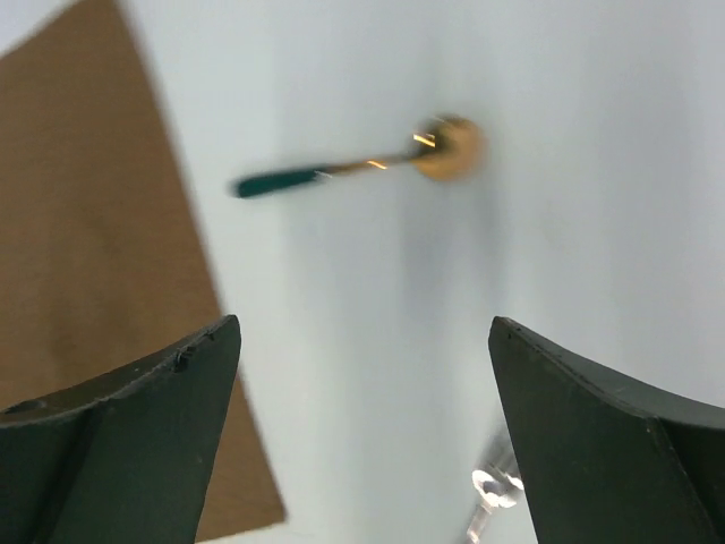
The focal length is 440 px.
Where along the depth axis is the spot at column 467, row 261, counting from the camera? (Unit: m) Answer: Approx. 0.30 m.
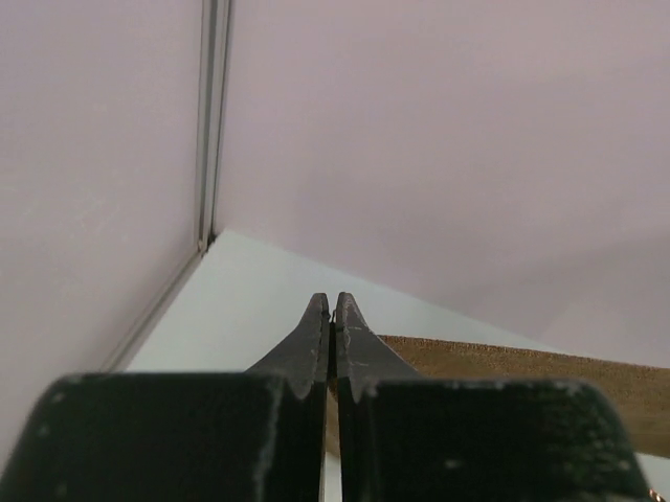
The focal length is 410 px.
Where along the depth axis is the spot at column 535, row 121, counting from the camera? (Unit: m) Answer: Approx. 0.54 m.
